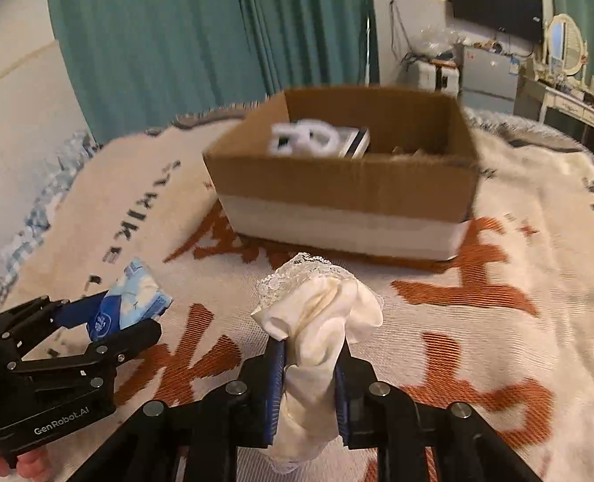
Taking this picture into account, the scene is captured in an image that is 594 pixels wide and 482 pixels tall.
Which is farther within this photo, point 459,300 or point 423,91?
point 423,91

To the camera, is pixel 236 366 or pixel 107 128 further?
pixel 107 128

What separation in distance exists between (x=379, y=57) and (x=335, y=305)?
212.6cm

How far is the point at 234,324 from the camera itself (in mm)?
222

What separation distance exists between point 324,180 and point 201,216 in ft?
0.70

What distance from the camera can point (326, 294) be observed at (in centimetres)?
10.4

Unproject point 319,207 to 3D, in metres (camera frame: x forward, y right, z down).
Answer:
(0.202, 0.017, -0.025)

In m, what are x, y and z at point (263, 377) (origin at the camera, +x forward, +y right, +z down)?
(0.079, -0.011, 0.044)

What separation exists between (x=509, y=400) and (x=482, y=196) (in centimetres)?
23.7

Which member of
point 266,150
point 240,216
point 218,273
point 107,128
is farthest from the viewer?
point 107,128

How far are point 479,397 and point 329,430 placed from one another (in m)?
0.12

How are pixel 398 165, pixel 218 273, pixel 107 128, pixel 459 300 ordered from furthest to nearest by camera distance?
pixel 107 128 → pixel 218 273 → pixel 459 300 → pixel 398 165

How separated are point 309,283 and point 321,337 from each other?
0.02 metres

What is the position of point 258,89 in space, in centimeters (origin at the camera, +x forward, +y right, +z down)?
(190.2, -30.8, -120.3)

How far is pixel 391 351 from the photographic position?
0.559ft

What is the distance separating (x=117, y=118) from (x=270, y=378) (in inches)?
47.69

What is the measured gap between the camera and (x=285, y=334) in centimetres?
9.7

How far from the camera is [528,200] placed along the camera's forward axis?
0.817ft

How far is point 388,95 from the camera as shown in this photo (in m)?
0.28

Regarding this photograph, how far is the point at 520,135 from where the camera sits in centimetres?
35.2

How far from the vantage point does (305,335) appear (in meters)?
0.09

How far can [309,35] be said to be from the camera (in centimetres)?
163.2

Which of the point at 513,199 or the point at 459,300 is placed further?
the point at 513,199
